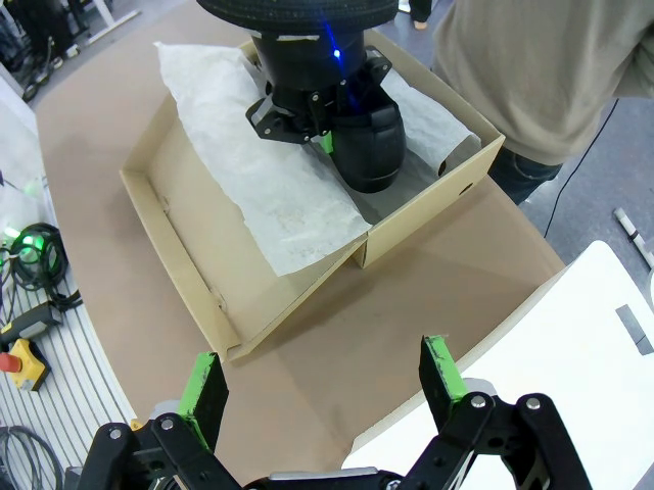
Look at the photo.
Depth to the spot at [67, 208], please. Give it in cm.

52.2 cm.

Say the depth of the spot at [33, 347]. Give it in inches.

21.8 in.

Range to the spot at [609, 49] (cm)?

35.1 cm.

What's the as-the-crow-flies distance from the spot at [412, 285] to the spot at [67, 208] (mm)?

569 mm.

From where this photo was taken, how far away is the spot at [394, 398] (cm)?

41.0 cm.

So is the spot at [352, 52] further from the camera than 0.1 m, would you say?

Yes.

